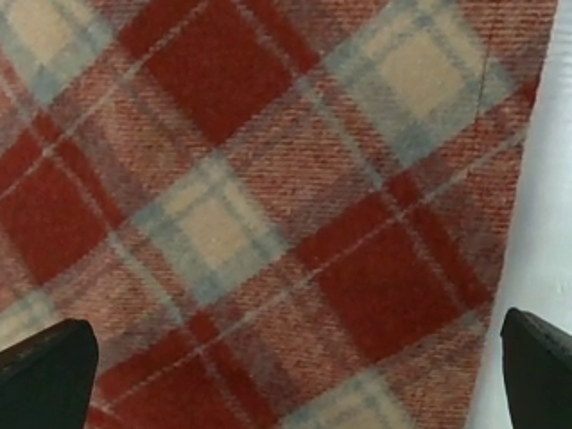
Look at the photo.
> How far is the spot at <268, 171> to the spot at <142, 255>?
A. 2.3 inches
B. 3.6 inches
A
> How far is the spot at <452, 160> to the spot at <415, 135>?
0.5 inches
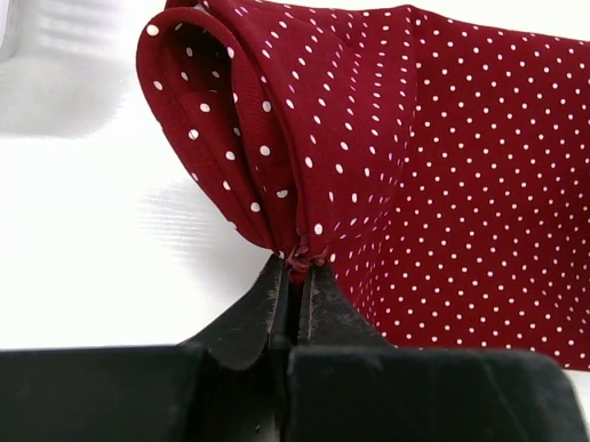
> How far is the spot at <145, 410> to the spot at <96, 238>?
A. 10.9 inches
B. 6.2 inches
A
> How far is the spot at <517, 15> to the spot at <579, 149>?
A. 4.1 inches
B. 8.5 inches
A
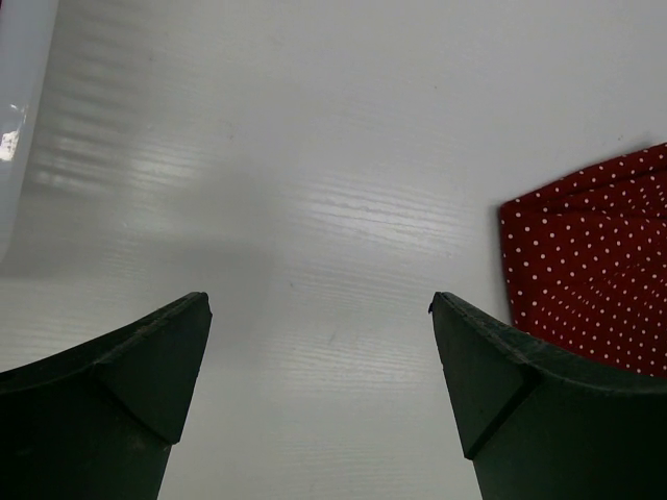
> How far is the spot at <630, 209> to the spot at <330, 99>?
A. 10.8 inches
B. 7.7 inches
A
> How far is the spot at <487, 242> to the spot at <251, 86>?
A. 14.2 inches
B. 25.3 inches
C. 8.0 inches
C
